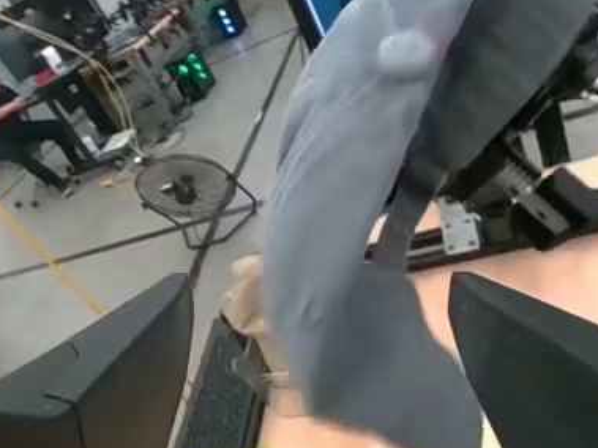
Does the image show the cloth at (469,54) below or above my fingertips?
Above.
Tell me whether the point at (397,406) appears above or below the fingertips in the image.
Below.
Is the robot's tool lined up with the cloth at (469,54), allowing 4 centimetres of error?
No.
